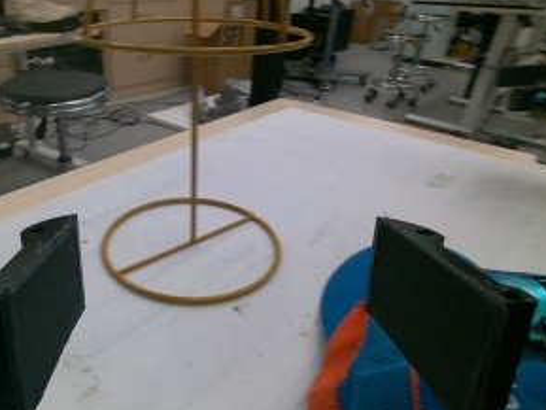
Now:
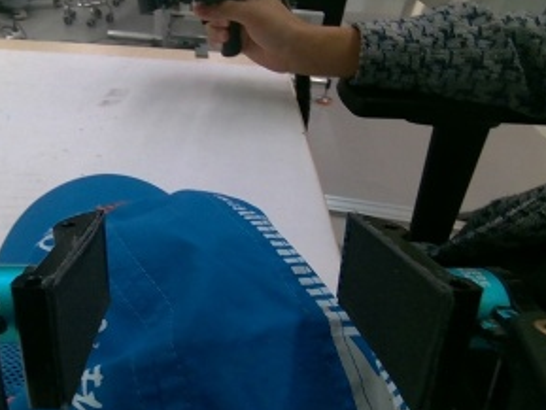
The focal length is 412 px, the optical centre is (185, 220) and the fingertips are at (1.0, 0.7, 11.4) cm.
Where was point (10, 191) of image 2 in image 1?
[341, 232]
